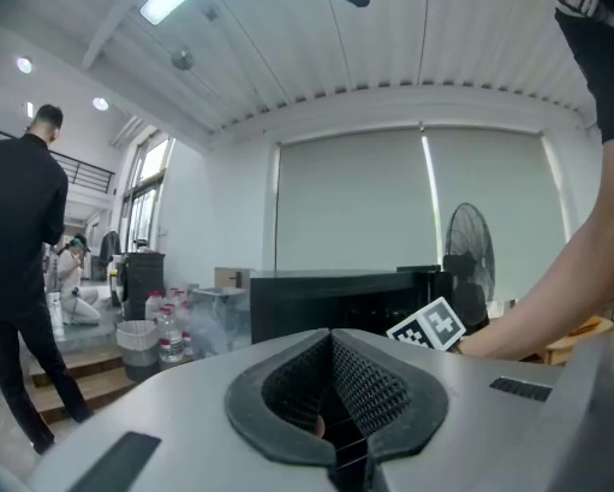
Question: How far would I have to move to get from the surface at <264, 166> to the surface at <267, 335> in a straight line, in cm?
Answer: 212.2 cm

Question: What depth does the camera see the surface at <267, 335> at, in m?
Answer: 0.246 m

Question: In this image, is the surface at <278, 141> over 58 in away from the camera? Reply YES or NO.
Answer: YES

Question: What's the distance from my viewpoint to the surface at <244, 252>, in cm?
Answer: 202.5 cm

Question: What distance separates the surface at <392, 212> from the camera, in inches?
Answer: 66.4 in

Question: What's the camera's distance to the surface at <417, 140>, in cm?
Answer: 160.8 cm

